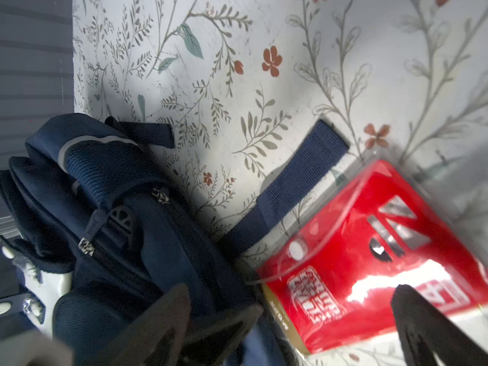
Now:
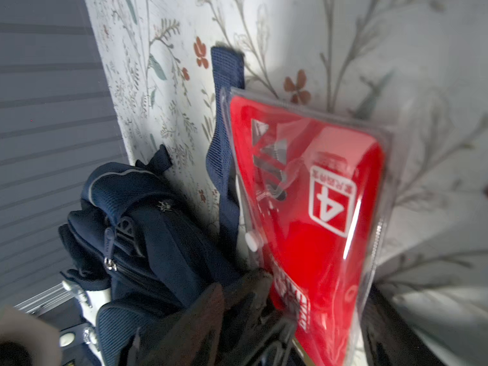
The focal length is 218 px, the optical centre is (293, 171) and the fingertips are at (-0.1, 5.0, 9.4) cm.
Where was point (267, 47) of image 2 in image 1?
[359, 94]
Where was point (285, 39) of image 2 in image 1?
[380, 98]
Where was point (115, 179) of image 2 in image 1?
[98, 149]
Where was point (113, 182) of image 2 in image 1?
[96, 152]
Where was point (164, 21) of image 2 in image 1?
[227, 8]
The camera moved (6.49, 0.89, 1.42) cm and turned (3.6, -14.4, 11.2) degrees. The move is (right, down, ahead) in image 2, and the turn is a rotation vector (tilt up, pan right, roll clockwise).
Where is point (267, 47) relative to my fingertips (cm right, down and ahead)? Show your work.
In image 1: (359, 94)
Lens distortion: small
Without the rotation = (359, 94) rotated by (-3.6, 14.4, -11.2) degrees = (405, 84)
Disparity in x = 405 - 267 = 138 px
Pixels from centre = 405 - 293 = 112 px
Depth = (focal length · move right - pixels from centre · move ahead) / disparity = (218 · 6.49 - 112 · 1.42) / 138 = (1414.82 - 159.04) / 138 = 1255.78 / 138 = 9.1 cm
Right of the camera ≈ -1.1 cm
Down from the camera ≈ -4.8 cm
Offset = (right, down, depth) - fingertips = (-1.1, -4.8, 9.1) - (-0.1, 5.0, 9.4) = (-1.0, -9.8, -0.3) cm
Between the fingers? no
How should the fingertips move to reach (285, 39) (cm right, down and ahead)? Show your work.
In image 1: (380, 98)
Lens distortion: small
Without the rotation = (380, 98) rotated by (-3.6, 14.4, -11.2) degrees = (431, 81)
Disparity in x = 431 - 285 = 146 px
Pixels from centre = 431 - 293 = 138 px
Depth = (focal length · move right - pixels from centre · move ahead) / disparity = (218 · 6.49 - 138 · 1.42) / 146 = (1414.82 - 195.96) / 146 = 1218.86 / 146 = 8.3 cm
Right of the camera ≈ -0.3 cm
Down from the camera ≈ -4.7 cm
Offset = (right, down, depth) - fingertips = (-0.3, -4.7, 8.3) - (-0.1, 5.0, 9.4) = (-0.2, -9.7, -1.1) cm
Between the fingers? no
